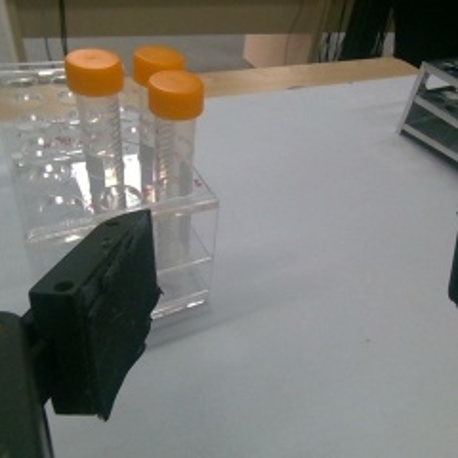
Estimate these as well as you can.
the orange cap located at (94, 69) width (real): 0.8 inches
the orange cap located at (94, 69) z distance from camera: 6.0 inches
